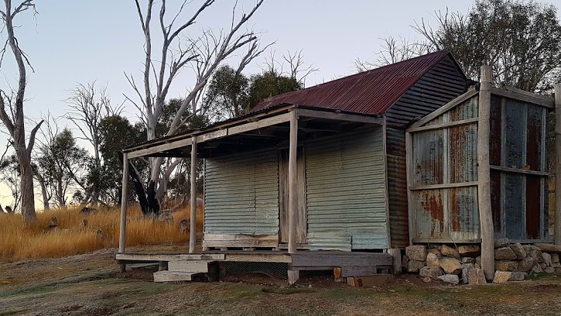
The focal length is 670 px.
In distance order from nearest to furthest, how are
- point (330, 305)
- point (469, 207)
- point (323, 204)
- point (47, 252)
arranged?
point (330, 305), point (469, 207), point (323, 204), point (47, 252)

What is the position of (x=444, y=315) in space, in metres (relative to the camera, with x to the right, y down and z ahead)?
(1.99, 1.91, 8.21)

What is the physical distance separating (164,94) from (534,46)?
16.3m

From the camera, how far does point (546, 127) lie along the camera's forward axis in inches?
493

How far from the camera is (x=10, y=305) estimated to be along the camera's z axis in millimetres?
10803

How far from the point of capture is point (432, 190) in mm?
11691

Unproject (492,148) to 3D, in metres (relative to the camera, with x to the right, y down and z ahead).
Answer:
(3.56, -0.16, 11.31)

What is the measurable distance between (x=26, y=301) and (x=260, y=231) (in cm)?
535

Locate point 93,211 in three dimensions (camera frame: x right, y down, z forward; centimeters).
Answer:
(-716, 203, 2554)

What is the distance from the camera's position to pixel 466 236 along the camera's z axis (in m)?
11.1

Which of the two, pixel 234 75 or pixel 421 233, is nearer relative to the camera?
pixel 421 233

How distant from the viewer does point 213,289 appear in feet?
36.1

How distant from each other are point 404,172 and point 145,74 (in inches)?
670

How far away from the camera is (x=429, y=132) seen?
11913mm

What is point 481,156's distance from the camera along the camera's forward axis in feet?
35.3

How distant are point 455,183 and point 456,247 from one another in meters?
1.07

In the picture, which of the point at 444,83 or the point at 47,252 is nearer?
the point at 444,83

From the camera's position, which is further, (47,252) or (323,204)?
(47,252)

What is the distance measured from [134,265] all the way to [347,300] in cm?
707

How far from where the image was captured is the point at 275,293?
404 inches

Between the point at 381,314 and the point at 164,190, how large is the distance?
19413 mm

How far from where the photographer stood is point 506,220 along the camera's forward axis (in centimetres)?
1147

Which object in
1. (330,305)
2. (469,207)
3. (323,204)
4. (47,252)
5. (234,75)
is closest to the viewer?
(330,305)
